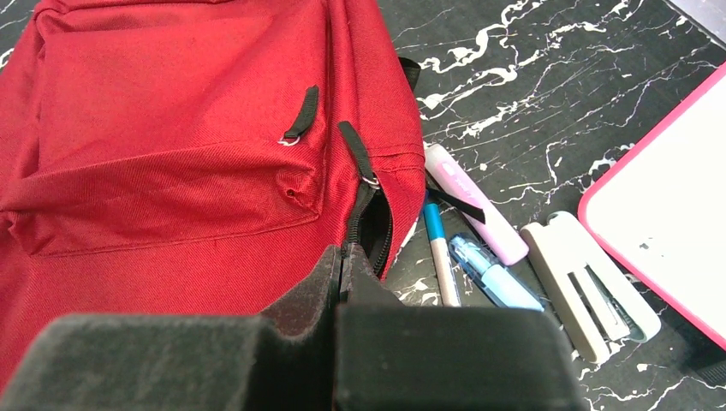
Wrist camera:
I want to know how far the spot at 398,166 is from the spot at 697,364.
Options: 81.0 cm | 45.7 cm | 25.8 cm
25.8 cm
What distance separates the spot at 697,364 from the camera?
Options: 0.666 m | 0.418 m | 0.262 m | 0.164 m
0.262 m
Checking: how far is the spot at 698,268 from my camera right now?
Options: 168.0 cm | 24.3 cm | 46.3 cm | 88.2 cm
24.3 cm
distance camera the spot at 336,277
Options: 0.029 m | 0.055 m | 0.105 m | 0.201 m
0.105 m
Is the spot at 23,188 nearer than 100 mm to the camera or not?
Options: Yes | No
No
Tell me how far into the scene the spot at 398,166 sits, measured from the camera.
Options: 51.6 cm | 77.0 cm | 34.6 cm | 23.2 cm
23.2 cm
